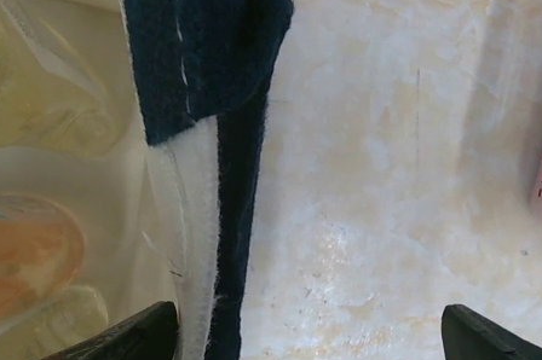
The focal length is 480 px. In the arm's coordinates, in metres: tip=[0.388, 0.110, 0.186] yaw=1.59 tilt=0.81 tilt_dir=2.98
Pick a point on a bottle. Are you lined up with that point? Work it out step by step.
Bottle: pixel (9, 251)
Where the gripper would land if lowered vertically: (265, 251)
Gap right in the picture ≈ -0.108 m
Gap up in the picture ≈ 0.013 m
Picture right, in the arm's axes = (cos(yaw), sin(yaw)) = (cos(1.59), sin(1.59)) = (-0.019, 1.000)
Picture up, in the arm's axes = (-sin(yaw), cos(yaw)) = (-1.000, -0.019)
Move = gap right × picture right + gap up × picture up = -0.108 × (-0.019, 1.000) + 0.013 × (-1.000, -0.019) = (-0.011, -0.108) m
Goal = tip + move = (0.388, 0.110) + (-0.011, -0.108) = (0.377, 0.002) m
Length of the move = √((-0.011)² + (-0.108)²) = 0.109 m
Lined up (within 0.02 m)? 0.109 ≥ 0.02, so no
